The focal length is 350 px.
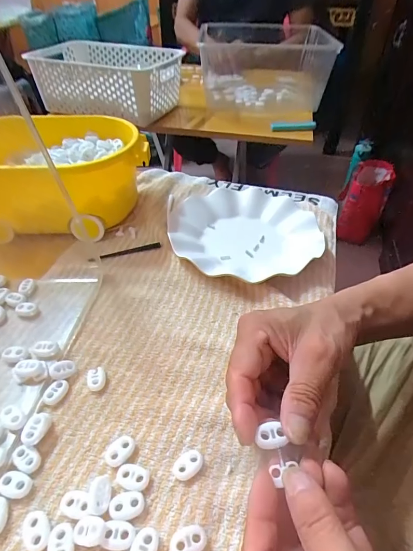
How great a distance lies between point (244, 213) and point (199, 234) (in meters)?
0.079

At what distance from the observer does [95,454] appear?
0.257 meters

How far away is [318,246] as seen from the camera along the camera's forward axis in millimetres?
404

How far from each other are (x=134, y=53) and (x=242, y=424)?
34.00 inches

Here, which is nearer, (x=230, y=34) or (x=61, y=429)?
(x=61, y=429)

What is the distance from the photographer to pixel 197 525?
22.3 cm

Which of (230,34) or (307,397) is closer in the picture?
(307,397)

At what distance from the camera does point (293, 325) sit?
247mm

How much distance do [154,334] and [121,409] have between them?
77 millimetres

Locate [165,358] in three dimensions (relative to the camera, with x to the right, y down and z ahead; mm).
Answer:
(-37, 75, 318)

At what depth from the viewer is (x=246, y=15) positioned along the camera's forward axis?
5.292ft

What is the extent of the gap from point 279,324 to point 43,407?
7.81 inches

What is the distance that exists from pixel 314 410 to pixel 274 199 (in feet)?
1.110

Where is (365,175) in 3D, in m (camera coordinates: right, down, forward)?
(0.574, -0.360, 1.268)

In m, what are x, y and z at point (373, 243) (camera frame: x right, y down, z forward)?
(0.620, -0.118, 1.303)

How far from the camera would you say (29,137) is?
480 millimetres

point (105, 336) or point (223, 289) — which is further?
point (223, 289)

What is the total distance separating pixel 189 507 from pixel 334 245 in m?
0.337

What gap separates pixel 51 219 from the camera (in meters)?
0.412

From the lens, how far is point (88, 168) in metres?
0.373

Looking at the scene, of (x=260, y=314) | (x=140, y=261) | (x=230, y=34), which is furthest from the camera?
(x=230, y=34)

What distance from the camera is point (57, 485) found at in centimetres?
24.2

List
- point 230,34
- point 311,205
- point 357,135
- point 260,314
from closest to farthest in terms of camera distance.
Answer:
point 260,314
point 311,205
point 230,34
point 357,135
